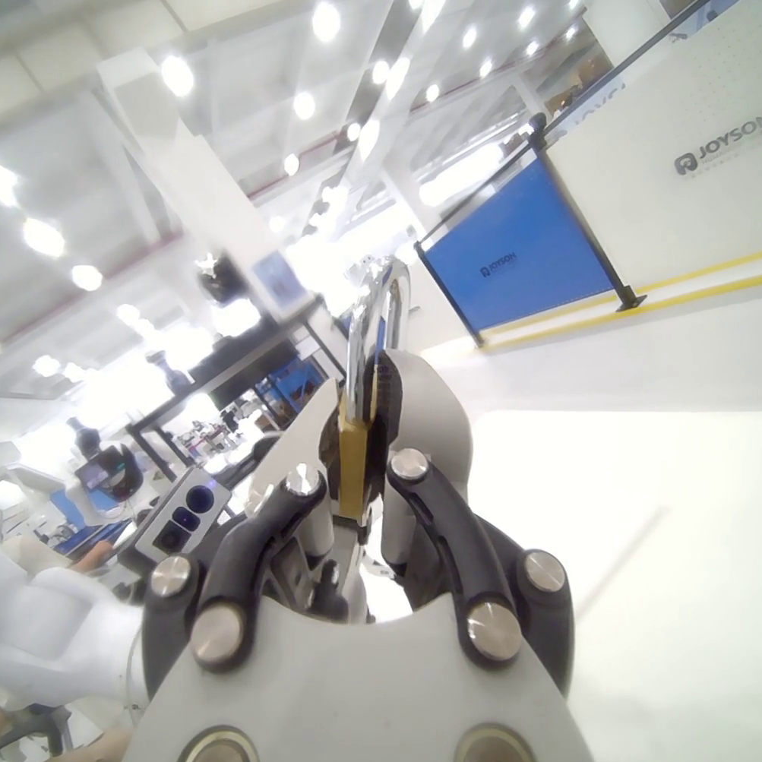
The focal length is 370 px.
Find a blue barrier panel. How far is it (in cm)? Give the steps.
Position in the image: (520, 259)
Opposite edges: (481, 206), (542, 310)
Size in pixels = √((542 - 481)² + (310 - 206)²) = 121 px
Real size ≈ 85.9 cm
Distance from the camera = focal length × real size / size in pixels = 370 × 85.9 / 121 = 262.7 cm
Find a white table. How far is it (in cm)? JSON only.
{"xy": [687, 533], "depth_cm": 31.3}
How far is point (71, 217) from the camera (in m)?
3.525
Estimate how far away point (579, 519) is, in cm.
40.6
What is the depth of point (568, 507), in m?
0.430
